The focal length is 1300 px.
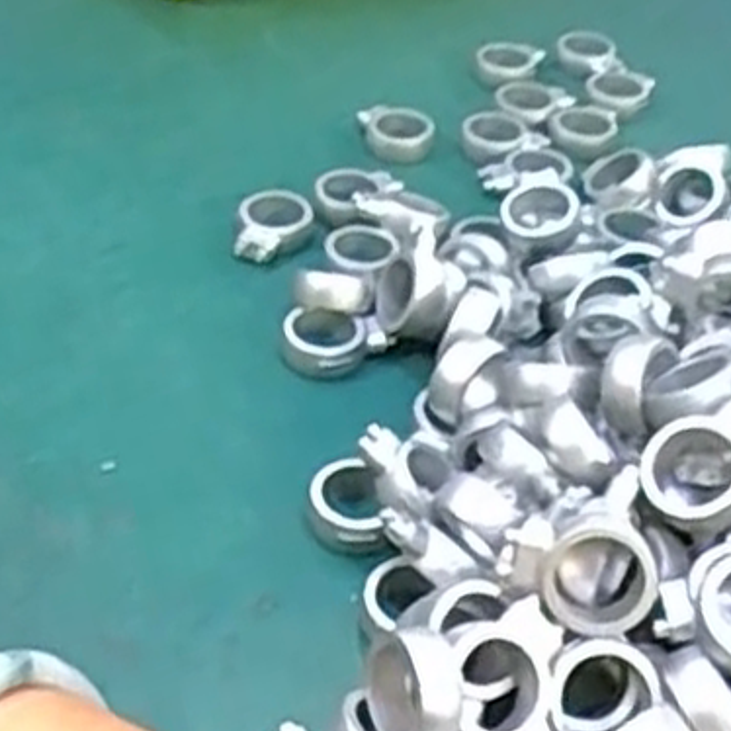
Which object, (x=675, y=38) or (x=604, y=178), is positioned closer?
(x=604, y=178)

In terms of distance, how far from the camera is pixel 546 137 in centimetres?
50.0

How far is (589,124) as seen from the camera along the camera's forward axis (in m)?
0.511

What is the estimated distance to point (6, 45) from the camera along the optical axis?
54.4 cm

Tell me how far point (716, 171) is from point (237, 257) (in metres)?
0.174

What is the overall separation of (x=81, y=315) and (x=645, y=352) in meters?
0.178

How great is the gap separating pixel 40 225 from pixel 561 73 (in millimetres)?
238

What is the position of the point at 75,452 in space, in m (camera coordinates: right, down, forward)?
(-0.081, 0.024, 0.364)

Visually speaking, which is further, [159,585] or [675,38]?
[675,38]

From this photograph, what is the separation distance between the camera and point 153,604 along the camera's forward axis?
0.324 metres

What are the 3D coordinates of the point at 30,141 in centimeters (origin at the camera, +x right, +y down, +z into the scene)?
(-12.7, -8.4, 48.3)

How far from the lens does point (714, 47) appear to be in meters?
0.598

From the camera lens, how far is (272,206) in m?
0.450

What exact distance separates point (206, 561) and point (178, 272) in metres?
0.126

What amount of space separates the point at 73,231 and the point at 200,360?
0.082 m

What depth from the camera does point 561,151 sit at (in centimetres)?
49.8

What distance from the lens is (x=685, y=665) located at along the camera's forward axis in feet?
0.956

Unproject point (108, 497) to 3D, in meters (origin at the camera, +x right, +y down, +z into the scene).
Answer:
(-0.069, 0.035, 0.352)

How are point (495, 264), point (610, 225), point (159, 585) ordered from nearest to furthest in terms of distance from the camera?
point (159, 585) < point (495, 264) < point (610, 225)

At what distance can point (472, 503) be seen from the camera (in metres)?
0.319

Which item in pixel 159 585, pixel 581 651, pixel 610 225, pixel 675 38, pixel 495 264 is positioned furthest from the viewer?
pixel 675 38

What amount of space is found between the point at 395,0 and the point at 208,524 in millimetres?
344

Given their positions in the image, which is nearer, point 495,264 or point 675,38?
point 495,264
